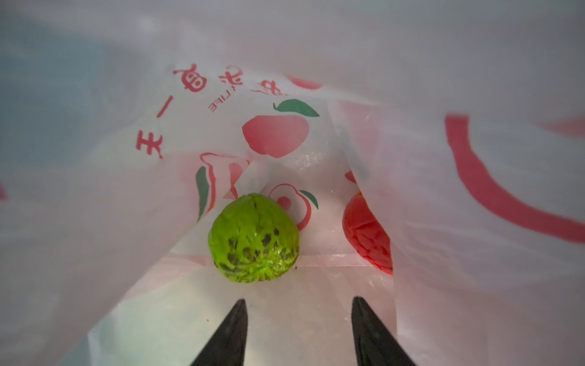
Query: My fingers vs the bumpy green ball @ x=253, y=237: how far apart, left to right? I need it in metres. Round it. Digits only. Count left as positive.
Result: +0.03
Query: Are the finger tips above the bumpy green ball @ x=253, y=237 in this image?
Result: no
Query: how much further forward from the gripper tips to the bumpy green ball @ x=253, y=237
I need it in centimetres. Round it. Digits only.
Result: 6
